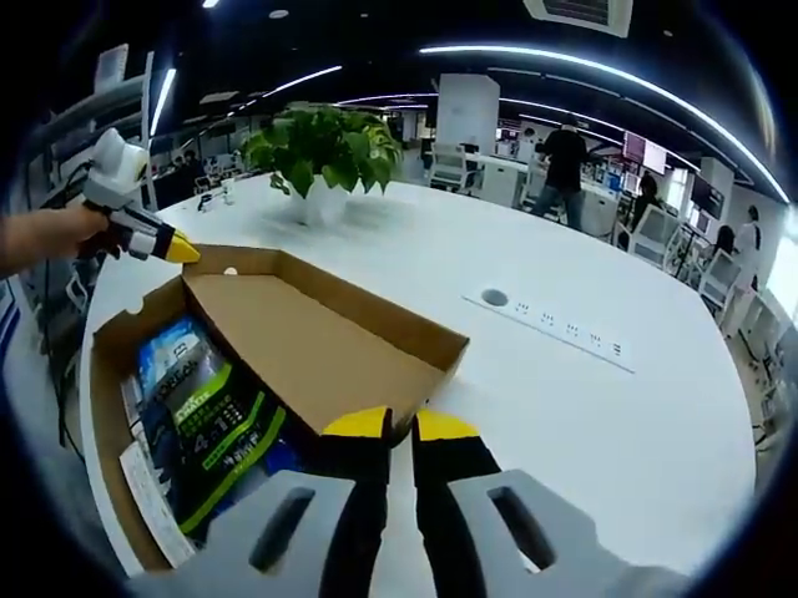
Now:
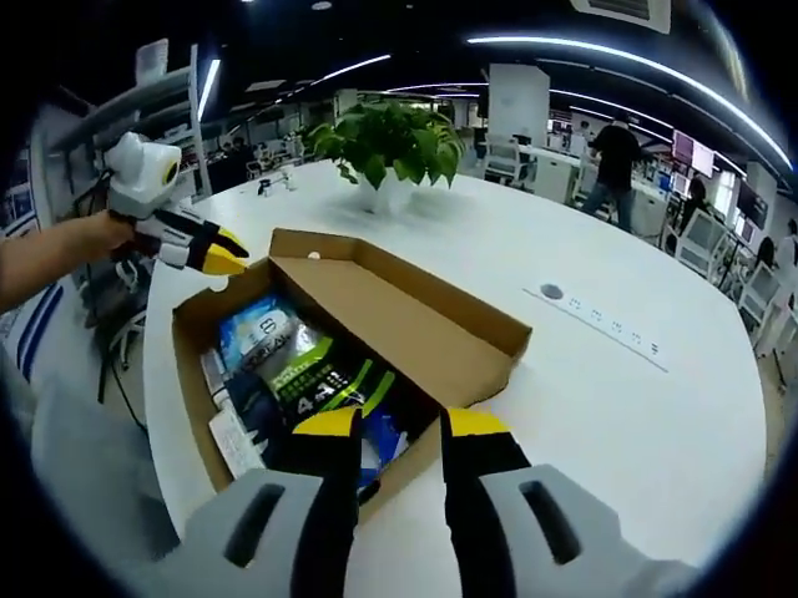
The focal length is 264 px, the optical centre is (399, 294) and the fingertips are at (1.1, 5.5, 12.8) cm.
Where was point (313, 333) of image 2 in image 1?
[217, 359]
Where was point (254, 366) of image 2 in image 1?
[164, 396]
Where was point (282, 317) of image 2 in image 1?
[194, 341]
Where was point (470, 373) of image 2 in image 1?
[394, 392]
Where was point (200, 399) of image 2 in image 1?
[115, 431]
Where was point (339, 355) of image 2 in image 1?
[237, 386]
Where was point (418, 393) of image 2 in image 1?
[307, 431]
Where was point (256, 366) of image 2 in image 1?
[165, 396]
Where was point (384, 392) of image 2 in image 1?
[277, 429]
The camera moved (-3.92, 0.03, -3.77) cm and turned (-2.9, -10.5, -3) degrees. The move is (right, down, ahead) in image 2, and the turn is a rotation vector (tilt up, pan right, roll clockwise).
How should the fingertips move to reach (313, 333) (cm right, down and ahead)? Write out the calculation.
Match in image 1: (217, 359)
Lens distortion: too large to triangulate
Estimated depth ≈ 25.0 cm
Right of the camera ≈ -8.6 cm
Down from the camera ≈ 3.8 cm
From the fingertips = (right, down, depth) - fingertips = (-8.6, 3.8, 25.0) - (1.1, 5.5, 12.8) = (-9.7, -1.7, 12.2) cm
Between the fingers? no
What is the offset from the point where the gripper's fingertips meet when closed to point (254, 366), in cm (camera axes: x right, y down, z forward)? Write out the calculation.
Match in image 1: (164, 396)
Lens distortion: too large to triangulate
Estimated depth ≈ 22.9 cm
Right of the camera ≈ -14.6 cm
Down from the camera ≈ 7.3 cm
From the fingertips = (right, down, depth) - fingertips = (-14.6, 7.3, 22.9) - (1.1, 5.5, 12.8) = (-15.7, 1.8, 10.1) cm
Between the fingers? no
